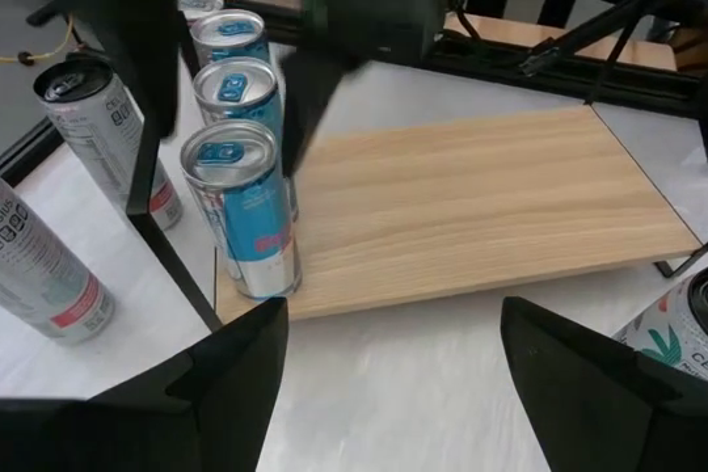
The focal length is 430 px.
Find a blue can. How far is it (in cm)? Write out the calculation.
Position in the image: (227, 33)
Endpoints: (193, 38), (265, 35)
Apparent size = sqrt((265 - 193)**2 + (38 - 35)**2) = 72 px
Real size ~ 5.0 cm
Distance from the camera = focal length * real size / apparent size = 430 * 5.0 / 72 = 29.9 cm
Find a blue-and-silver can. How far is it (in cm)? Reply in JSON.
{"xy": [236, 84], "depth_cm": 26.4}
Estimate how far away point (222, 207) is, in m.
0.23
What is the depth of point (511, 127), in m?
0.44
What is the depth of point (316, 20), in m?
0.16
